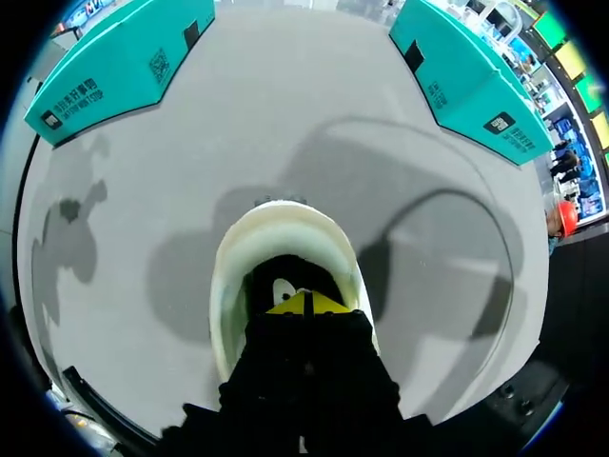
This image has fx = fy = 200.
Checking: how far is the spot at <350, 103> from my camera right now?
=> 21.5 cm
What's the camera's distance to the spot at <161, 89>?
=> 16.8 cm
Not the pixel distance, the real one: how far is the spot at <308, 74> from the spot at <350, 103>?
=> 7.0 cm
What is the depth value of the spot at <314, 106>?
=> 20.5 cm
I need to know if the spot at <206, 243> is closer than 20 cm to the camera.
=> Yes
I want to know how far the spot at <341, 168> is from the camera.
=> 19.4 cm
